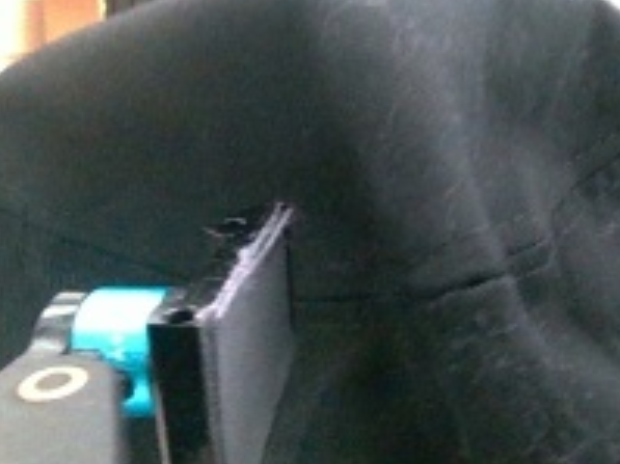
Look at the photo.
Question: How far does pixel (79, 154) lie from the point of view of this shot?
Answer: Around 0.123 metres.

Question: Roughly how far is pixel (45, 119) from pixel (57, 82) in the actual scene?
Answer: Around 0.007 metres.

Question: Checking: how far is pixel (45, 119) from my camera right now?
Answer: Around 0.123 metres.

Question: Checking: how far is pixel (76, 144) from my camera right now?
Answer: Around 0.122 metres.

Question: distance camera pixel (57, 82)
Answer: Around 0.122 metres.

